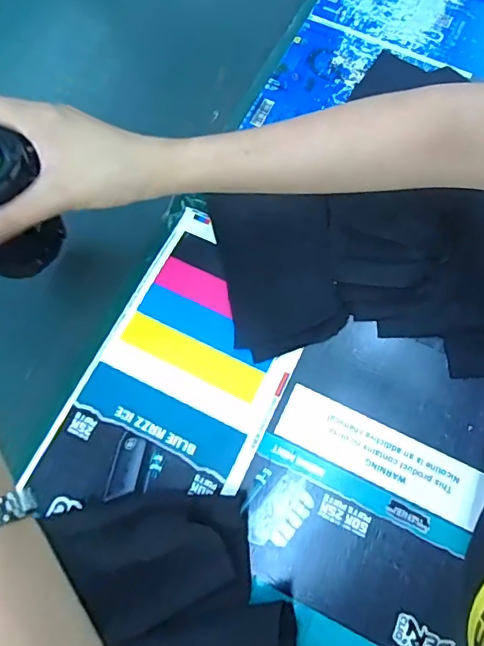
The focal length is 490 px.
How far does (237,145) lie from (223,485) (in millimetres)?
260

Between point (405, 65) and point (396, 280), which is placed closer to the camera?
point (396, 280)

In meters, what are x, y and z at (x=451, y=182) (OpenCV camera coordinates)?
(0.155, -0.104, 0.328)

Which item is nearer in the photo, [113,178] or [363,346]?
[113,178]

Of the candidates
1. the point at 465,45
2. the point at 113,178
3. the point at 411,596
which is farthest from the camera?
the point at 465,45

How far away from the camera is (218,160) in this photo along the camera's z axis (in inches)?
13.54

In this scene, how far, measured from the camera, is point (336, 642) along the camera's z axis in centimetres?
39.8

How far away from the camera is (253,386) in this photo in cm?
43.6

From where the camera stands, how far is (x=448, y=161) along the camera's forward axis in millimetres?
305

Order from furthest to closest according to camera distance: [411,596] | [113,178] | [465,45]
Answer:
1. [465,45]
2. [411,596]
3. [113,178]

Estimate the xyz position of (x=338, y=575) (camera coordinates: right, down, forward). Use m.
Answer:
(0.078, 0.177, 0.404)

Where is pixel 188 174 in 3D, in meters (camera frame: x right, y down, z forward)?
(-0.036, -0.109, 0.353)

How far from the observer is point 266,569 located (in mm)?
414

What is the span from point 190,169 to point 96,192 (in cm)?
6.3

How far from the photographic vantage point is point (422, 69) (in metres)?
0.442

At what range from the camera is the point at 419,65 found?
0.444 m

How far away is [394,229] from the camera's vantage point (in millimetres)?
393

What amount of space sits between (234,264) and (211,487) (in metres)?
0.176

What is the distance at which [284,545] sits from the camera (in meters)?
0.415

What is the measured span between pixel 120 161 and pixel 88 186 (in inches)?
1.02

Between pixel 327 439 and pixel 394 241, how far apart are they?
0.168 meters

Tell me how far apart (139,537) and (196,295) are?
17.9 centimetres

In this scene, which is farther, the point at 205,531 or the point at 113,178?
the point at 205,531
